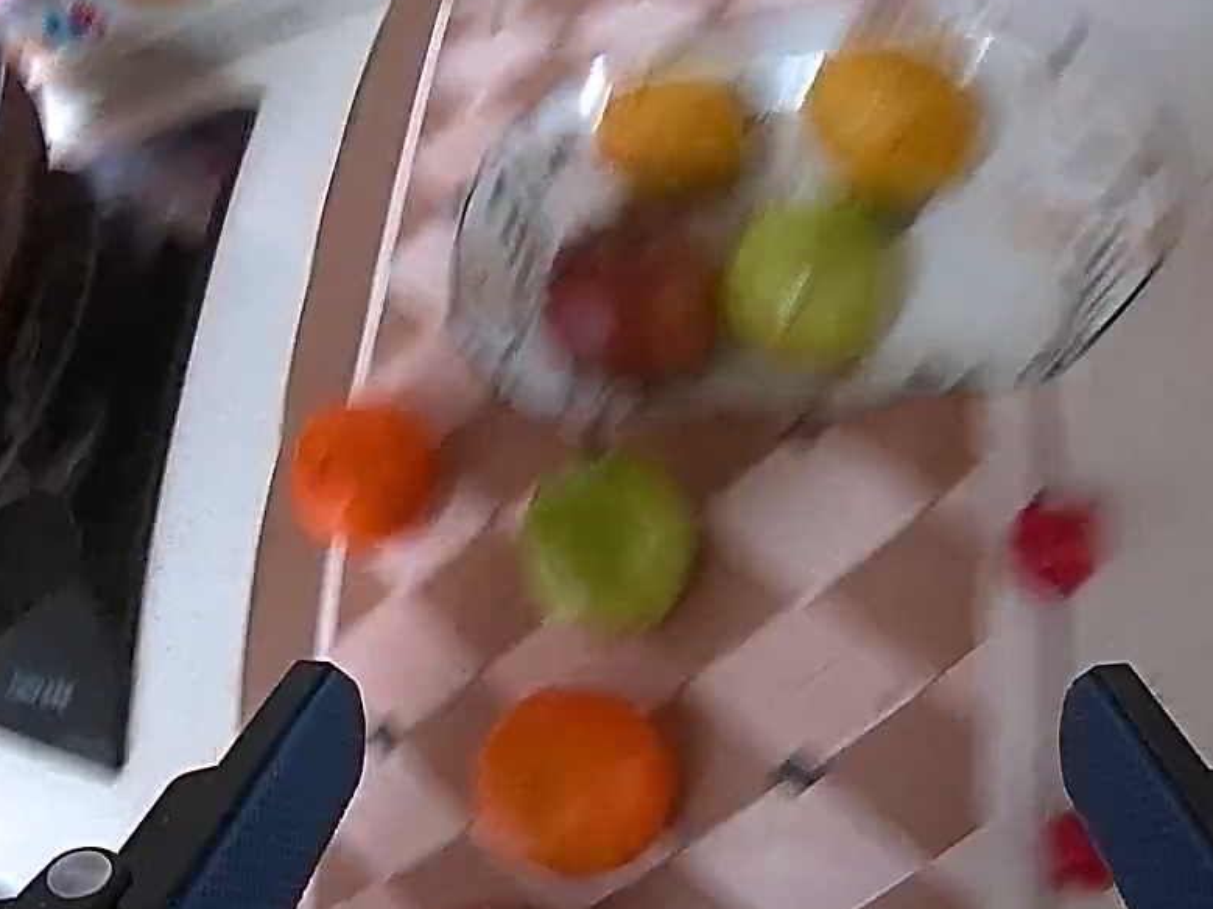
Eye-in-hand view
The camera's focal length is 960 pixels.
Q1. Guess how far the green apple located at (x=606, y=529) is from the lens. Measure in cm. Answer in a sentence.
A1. The range from the camera to the green apple located at (x=606, y=529) is 30.3 cm.

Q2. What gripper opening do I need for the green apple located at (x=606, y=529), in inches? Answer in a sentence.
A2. From the image, the width of the green apple located at (x=606, y=529) is estimated at 2.2 in.

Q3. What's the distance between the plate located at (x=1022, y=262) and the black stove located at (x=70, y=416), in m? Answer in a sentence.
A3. The estimated distance from the black stove located at (x=70, y=416) to the plate located at (x=1022, y=262) is 0.502 m.

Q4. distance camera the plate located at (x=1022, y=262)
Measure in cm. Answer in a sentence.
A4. Looking through the camera, the plate located at (x=1022, y=262) is about 32.7 cm away.

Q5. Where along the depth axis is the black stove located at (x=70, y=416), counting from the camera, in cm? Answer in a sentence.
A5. The z-distance from the camera to the black stove located at (x=70, y=416) is 46.6 cm.

